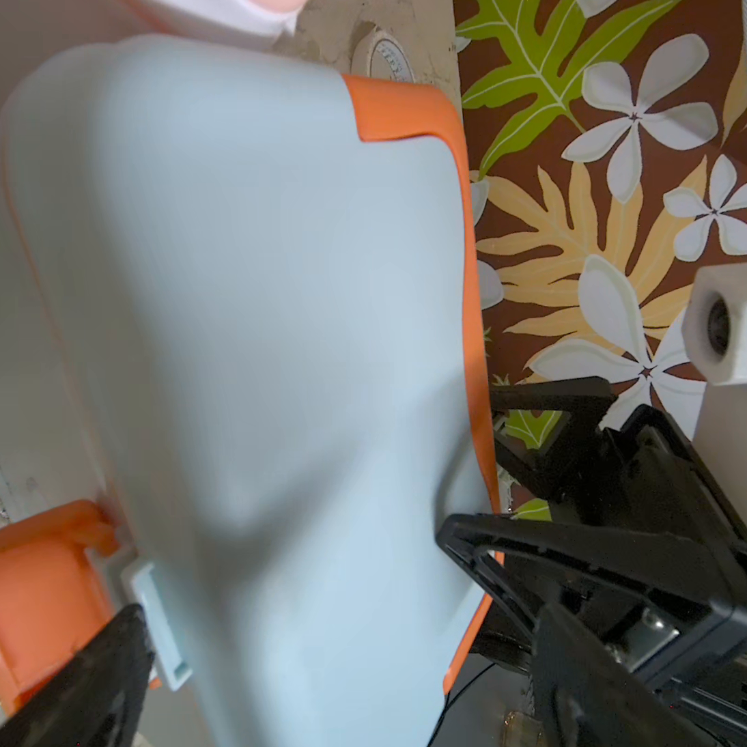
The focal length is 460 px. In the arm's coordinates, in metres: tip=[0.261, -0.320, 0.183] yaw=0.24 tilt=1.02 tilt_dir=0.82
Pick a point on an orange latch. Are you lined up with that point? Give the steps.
Orange latch: pixel (24, 608)
Spot straight below the gripper: (290, 611)
Offset right in the picture ≈ -0.038 m
Offset up in the picture ≈ 0.003 m
Picture right, in the arm's axes = (cos(yaw), sin(yaw)) = (cos(0.24), sin(0.24)) = (0.971, 0.238)
Picture up, in the arm's axes = (-sin(yaw), cos(yaw)) = (-0.238, 0.971)
Move = offset right × picture right + offset up × picture up = -0.038 × (0.971, 0.238) + 0.003 × (-0.238, 0.971) = (-0.038, -0.006) m
Goal = tip + move = (0.261, -0.320) + (-0.038, -0.006) = (0.223, -0.326) m
Length of the move = √((-0.038)² + (-0.006)²) = 0.038 m
Lined up (within 0.02 m)? 0.038 ≥ 0.02, so no
